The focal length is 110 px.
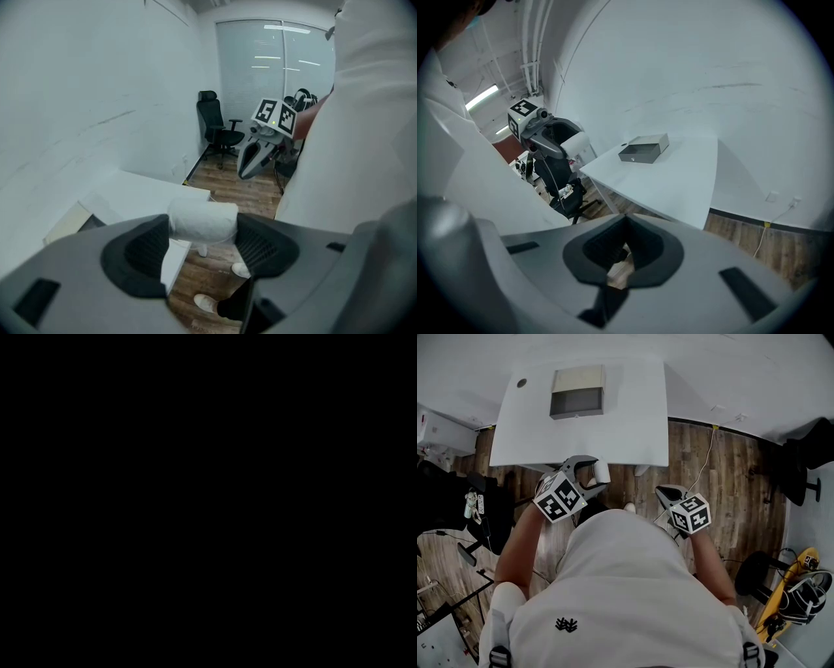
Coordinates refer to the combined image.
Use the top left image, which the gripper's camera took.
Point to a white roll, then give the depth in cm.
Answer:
(202, 221), 8.6 cm

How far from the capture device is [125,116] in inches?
22.14

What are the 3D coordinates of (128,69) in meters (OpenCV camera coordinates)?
(-0.495, -0.603, 0.473)

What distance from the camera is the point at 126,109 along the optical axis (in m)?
0.56

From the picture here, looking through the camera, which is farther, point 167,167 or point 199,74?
point 199,74

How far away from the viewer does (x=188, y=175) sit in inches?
61.22

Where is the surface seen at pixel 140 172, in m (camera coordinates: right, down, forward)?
(-0.498, 0.049, 0.757)

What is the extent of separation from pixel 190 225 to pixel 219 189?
1332 millimetres

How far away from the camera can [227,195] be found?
130.8cm

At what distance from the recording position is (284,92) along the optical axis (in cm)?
147.6

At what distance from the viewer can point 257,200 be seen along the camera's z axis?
122.1 cm

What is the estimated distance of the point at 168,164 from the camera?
1.09m

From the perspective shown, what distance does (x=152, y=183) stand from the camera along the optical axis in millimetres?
484

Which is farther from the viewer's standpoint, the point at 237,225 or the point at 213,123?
the point at 213,123

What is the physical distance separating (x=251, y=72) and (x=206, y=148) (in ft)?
5.12

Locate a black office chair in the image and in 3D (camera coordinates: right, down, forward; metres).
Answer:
(215, 127), at (0.104, -0.530, 1.451)

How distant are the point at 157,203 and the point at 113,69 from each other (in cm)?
76.3

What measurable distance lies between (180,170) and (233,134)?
1012mm

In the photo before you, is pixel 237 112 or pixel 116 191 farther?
pixel 237 112
